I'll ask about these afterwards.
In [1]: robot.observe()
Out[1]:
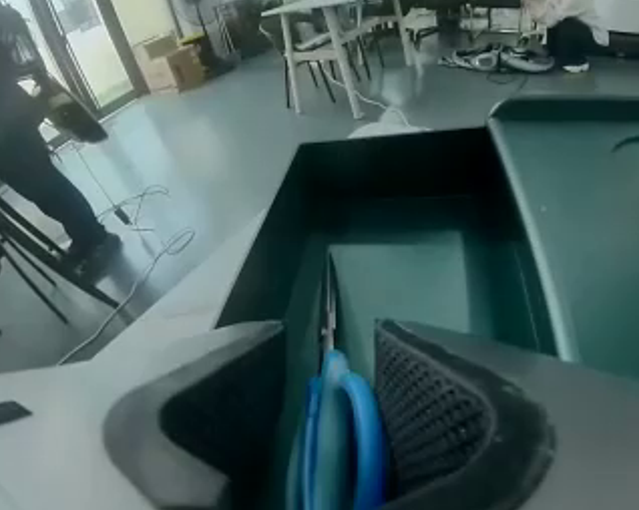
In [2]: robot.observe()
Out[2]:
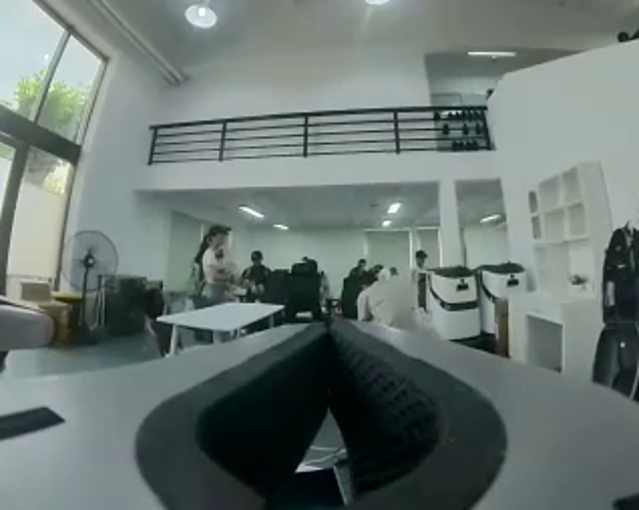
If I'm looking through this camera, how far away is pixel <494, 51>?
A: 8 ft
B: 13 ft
B
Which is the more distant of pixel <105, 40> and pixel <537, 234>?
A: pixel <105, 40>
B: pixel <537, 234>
A
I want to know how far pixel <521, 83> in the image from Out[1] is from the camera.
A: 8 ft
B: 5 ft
B
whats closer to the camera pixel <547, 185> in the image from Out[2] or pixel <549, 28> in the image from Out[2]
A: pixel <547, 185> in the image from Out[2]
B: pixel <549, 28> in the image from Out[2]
A
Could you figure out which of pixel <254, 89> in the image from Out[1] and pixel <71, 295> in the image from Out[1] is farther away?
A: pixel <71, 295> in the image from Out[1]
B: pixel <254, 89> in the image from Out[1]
B
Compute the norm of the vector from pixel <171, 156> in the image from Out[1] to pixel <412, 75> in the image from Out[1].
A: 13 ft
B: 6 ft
B
